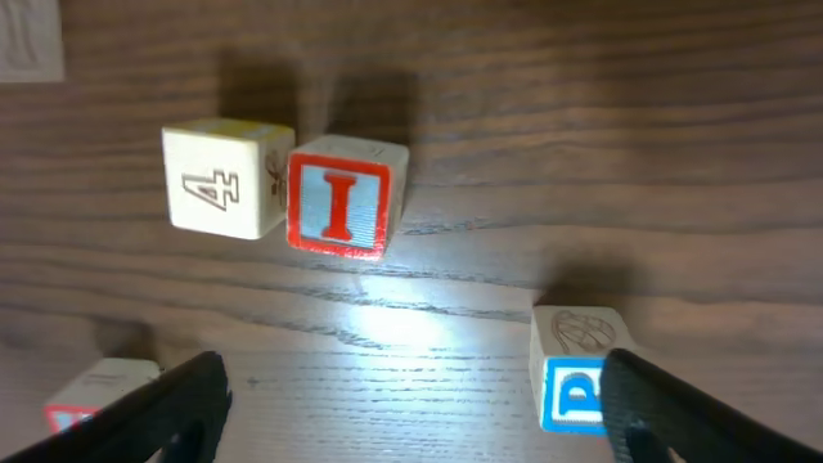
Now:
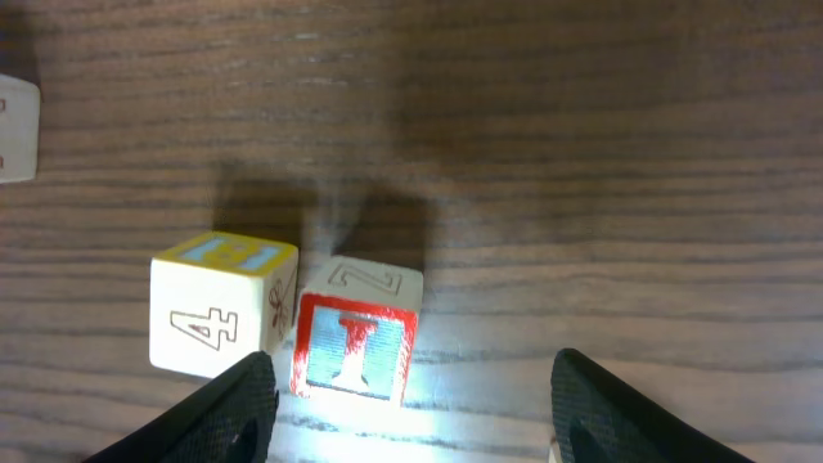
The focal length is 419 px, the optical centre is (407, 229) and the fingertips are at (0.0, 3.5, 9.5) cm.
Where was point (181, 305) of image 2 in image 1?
[191, 171]
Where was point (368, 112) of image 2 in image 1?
out of view
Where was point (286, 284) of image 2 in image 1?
[282, 159]
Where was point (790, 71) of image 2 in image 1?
out of view
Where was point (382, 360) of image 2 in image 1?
[364, 213]
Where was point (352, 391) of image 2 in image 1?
[339, 243]
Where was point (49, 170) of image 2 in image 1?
[75, 70]
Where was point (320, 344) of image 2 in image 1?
[309, 200]
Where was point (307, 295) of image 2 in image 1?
[295, 155]
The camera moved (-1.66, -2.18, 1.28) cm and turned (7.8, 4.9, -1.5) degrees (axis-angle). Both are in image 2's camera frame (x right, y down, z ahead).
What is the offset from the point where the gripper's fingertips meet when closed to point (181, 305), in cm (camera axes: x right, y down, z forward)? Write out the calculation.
Same point in image 1: (191, 171)
Lens distortion: small
Without the rotation = (191, 171) rotated by (-7.8, -4.9, 1.5) degrees = (147, 221)
Disparity in y = 221 - 305 = -84 px
Pixels from centre = 221 - 229 = -8 px
Depth = (focal length * move down - pixels from centre * move ahead) / disparity = (419 * (-2.18) - (-8) * 1.28) / (-84) = (-913.42 - (-10.24)) / (-84) = -903.18 / (-84) = 10.8 cm
Right of the camera = (x - centre x) * depth / focal length = (181 - 407) * 10.8 / 419 = -5.8 cm
Down from the camera = (y - centre y) * depth / focal length = (305 - 229) * 10.8 / 419 = 2.0 cm
From the fingertips = (right, down, depth) - fingertips = (-5.8, 2.0, 10.8) - (0.0, 3.5, 9.5) = (-5.8, -1.5, 1.3) cm
Would closing now pinch that exact spot? no
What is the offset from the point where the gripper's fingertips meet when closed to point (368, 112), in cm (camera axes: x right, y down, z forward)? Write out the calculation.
Same point in image 1: out of view, so can't triangulate
Depth ~ 12.2 cm
Right of the camera = (x - centre x) * depth / focal length = (368 - 407) * 12.2 / 419 = -1.1 cm
Down from the camera = (y - centre y) * depth / focal length = (112 - 229) * 12.2 / 419 = -3.4 cm
From the fingertips = (right, down, depth) - fingertips = (-1.1, -3.4, 12.2) - (0.0, 3.5, 9.5) = (-1.1, -6.9, 2.7) cm
Would closing now pinch that exact spot? no
